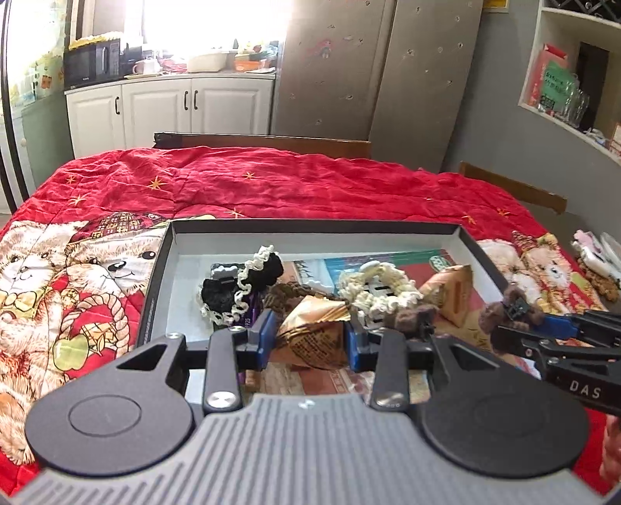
Quick one: depth of the shallow black box at (310, 227)?
276 mm

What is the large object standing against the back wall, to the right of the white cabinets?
It is a refrigerator with a grey metallic finish.

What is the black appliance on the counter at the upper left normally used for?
Heating food

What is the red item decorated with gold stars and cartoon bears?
It is a cloth covering the table.

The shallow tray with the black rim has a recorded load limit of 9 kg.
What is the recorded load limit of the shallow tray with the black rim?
The recorded load limit of the tray is 9 kg.

